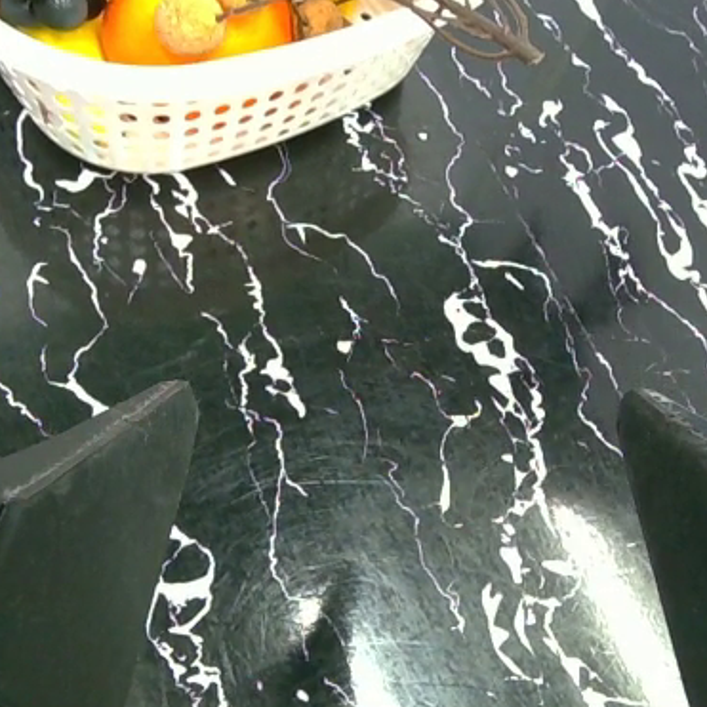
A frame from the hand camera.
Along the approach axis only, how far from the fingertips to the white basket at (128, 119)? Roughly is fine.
Close to 14cm.

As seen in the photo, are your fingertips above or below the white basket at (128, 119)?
The fingertips appear below the white basket at (128, 119) in the photo.

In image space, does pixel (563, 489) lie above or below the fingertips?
In the picture, pixel (563, 489) is below the fingertips.

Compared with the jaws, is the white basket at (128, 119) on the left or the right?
My answer: left.

